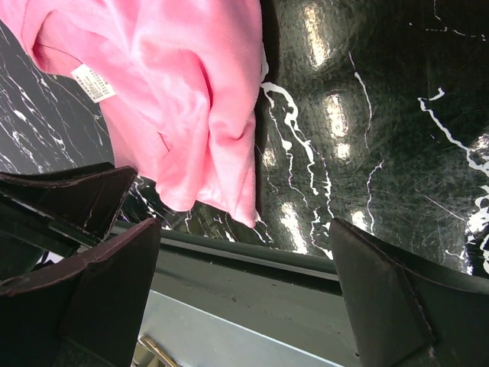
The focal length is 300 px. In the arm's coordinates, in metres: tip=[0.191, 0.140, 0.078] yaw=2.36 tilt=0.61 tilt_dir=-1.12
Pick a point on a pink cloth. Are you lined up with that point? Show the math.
Pink cloth: at (179, 60)
Spot straight below the gripper: (302, 160)
Gap right in the picture ≈ -0.074 m
Gap up in the picture ≈ 0.058 m
Picture right, in the arm's axes = (cos(yaw), sin(yaw)) = (cos(2.36), sin(2.36)) = (-0.710, 0.704)
Picture up, in the arm's axes = (-sin(yaw), cos(yaw)) = (-0.704, -0.710)
Move = gap right * picture right + gap up * picture up = -0.074 * (-0.710, 0.704) + 0.058 * (-0.704, -0.710) = (0.012, -0.093) m
New position = tip + move = (0.191, 0.140) + (0.012, -0.093) = (0.203, 0.047) m
Distance to move = sqrt(0.012^2 + (-0.093)^2) = 0.094 m
Lined up (within 0.02 m)? 0.094 >= 0.02, so no
